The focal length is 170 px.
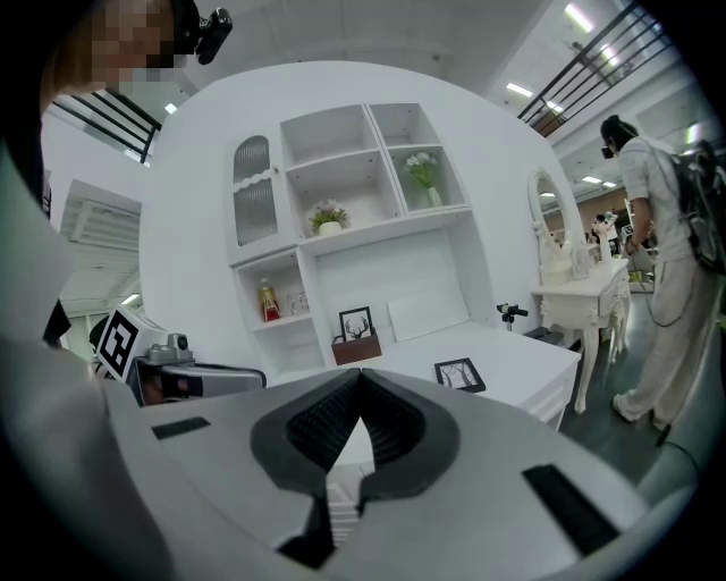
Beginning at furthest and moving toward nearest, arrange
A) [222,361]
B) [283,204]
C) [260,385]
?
1. [222,361]
2. [283,204]
3. [260,385]

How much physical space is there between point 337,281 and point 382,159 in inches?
22.91

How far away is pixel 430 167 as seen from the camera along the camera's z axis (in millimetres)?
637

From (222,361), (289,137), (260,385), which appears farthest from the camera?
(222,361)

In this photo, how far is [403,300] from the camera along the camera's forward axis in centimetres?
83.5

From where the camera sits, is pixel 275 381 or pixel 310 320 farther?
pixel 310 320

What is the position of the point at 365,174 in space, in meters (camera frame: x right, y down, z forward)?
(0.006, -0.540, 0.736)

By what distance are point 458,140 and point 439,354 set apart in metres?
1.282

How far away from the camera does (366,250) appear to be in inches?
33.16

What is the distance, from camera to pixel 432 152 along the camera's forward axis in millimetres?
625

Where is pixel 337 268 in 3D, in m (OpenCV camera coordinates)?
(-0.134, -0.091, 0.838)

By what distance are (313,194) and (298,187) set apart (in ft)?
0.338

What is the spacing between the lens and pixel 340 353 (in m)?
0.691

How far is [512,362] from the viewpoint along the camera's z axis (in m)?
0.377

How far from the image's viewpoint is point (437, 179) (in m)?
0.687

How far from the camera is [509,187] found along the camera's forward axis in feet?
2.759

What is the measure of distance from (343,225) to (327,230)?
10.3 cm

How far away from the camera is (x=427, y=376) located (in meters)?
0.467

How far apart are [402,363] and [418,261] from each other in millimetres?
501

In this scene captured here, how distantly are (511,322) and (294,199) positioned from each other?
3.674 feet

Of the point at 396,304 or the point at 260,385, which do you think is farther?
the point at 396,304

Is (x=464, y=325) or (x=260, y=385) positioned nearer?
(x=260, y=385)

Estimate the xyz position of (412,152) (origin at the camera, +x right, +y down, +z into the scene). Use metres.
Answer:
(0.206, -0.580, 0.616)
